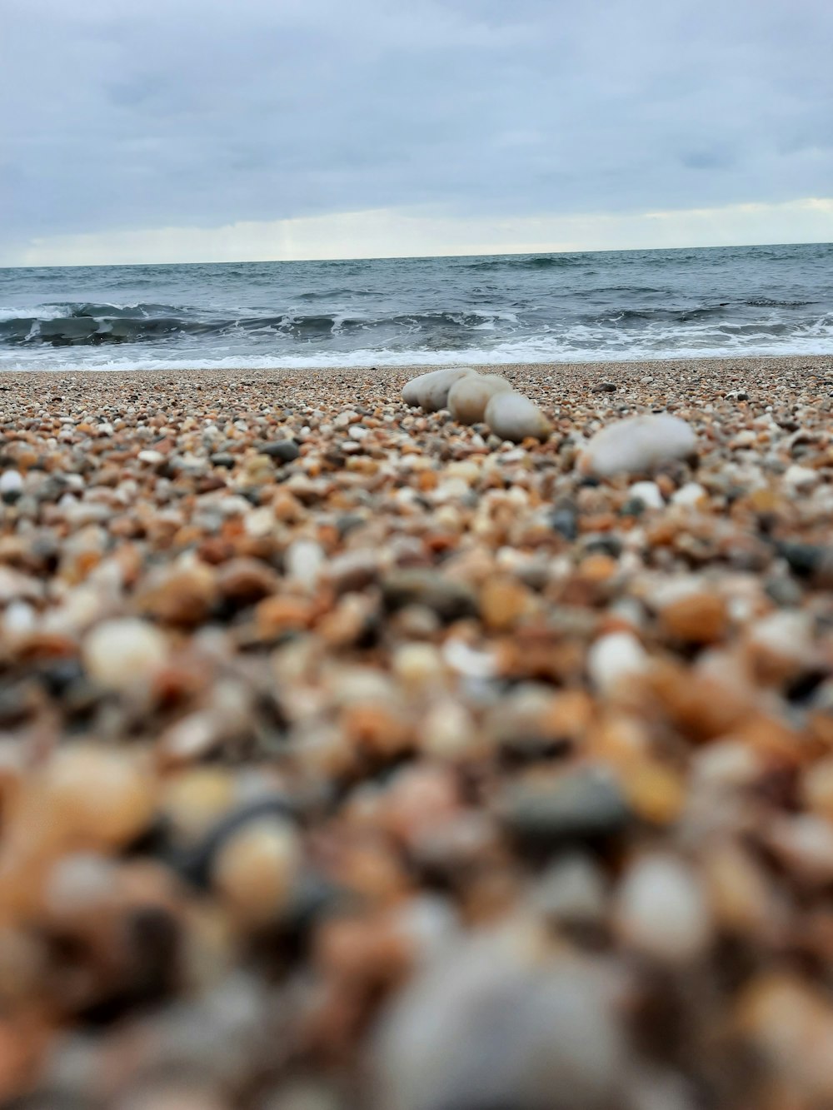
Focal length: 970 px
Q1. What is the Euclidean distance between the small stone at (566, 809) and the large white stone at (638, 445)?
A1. 20.8 cm.

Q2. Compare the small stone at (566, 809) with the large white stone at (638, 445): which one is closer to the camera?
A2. The small stone.

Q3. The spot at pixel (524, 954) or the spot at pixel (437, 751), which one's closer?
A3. The spot at pixel (524, 954).

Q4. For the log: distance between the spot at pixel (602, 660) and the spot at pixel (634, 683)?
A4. 1.0 cm.

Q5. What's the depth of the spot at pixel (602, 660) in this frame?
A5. 21.0 cm.

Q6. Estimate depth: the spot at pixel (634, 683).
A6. 20.3 cm.

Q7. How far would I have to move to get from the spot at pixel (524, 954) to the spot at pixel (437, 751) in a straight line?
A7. 4.5 cm.

